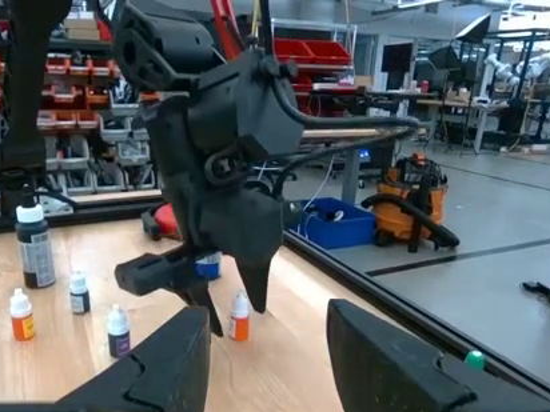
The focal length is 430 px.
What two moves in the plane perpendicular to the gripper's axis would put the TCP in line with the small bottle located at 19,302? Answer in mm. left: 205 mm / down: 138 mm
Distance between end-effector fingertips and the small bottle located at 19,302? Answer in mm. roughly 359 mm
